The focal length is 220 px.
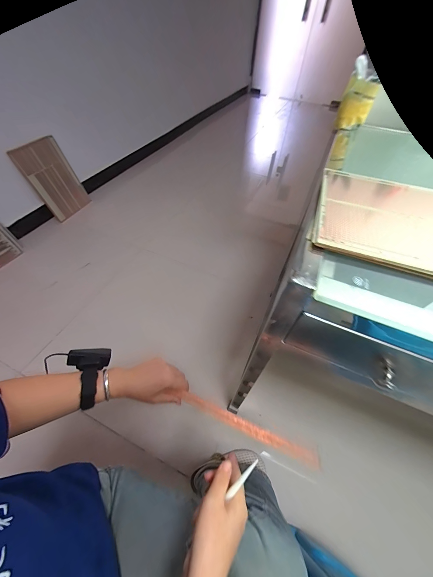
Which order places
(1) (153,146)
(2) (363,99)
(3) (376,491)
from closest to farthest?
1. (2) (363,99)
2. (3) (376,491)
3. (1) (153,146)

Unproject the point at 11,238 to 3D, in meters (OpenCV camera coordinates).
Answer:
(-1.088, -0.267, 1.185)

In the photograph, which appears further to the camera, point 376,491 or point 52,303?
point 52,303

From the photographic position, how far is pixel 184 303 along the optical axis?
1394mm

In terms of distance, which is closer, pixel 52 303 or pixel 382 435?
pixel 382 435

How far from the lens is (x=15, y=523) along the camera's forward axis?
0.19 meters

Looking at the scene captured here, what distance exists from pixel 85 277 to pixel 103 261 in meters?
0.13

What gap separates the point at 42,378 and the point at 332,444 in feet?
3.12

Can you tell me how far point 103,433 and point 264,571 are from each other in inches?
26.14

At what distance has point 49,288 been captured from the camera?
117.7 cm

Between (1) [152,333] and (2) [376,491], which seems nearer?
(2) [376,491]

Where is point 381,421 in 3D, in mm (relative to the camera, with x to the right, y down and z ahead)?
(580, 469, 785)

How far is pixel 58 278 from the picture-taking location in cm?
118.1

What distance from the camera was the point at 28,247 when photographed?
126.0cm

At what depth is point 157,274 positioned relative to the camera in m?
1.31

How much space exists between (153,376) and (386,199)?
2.363 ft

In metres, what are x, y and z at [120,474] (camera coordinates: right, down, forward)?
(-0.181, 0.351, 0.421)

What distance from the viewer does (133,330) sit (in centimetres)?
136.6

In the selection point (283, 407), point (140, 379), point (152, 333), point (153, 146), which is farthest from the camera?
point (153, 146)

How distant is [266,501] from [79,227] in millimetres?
1549

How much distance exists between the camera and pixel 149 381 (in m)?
0.41

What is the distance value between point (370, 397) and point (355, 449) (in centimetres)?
18.9

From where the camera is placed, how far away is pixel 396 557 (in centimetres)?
59.6
